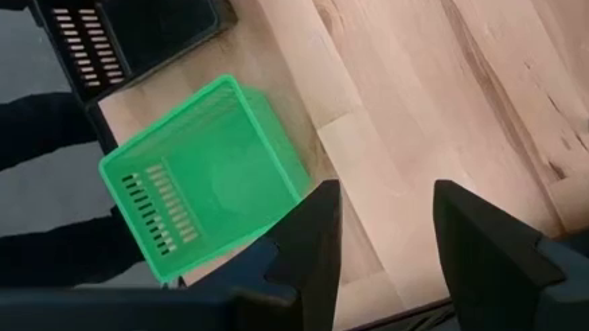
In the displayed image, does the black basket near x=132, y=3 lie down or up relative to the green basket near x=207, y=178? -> Up
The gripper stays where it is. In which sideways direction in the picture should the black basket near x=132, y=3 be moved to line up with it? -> Right
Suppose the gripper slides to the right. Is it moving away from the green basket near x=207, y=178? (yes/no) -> Yes
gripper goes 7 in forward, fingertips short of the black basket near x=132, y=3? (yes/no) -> Yes
